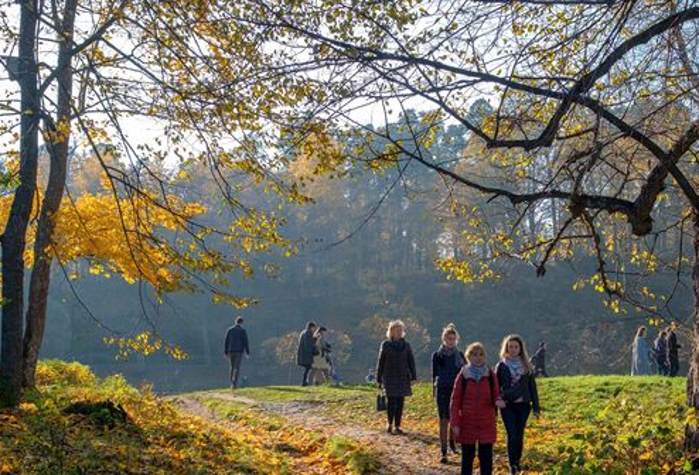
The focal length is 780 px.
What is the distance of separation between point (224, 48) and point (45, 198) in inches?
211

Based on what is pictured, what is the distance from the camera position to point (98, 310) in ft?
211

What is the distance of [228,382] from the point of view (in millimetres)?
44677

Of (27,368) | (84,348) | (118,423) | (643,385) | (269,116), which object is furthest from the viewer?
(84,348)

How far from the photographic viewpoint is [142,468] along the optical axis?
823 centimetres

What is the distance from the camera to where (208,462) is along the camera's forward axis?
908 cm

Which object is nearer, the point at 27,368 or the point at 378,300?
the point at 27,368

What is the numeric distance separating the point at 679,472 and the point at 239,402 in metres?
12.7

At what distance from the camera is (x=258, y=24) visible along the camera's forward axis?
7.57 metres

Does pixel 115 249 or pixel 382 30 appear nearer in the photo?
pixel 382 30

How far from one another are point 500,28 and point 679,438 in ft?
15.1

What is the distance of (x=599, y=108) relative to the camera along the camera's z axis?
654 cm

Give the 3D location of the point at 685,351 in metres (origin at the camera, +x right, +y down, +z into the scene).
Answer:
(15.91, 5.39, 36.02)

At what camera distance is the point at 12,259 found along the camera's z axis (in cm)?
1066

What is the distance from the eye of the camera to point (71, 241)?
1337 cm

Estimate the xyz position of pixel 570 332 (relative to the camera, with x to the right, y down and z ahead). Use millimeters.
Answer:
(13948, 6011, 48304)

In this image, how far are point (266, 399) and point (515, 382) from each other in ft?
33.7

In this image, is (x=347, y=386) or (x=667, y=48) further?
(x=347, y=386)

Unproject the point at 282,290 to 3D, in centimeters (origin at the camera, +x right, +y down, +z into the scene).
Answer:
(-558, 445, 6543)

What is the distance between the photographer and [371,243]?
67.2 m

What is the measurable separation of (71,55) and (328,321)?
49.4m

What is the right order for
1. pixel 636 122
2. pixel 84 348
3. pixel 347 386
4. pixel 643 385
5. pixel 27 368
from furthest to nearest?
1. pixel 84 348
2. pixel 347 386
3. pixel 643 385
4. pixel 27 368
5. pixel 636 122

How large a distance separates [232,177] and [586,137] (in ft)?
14.0
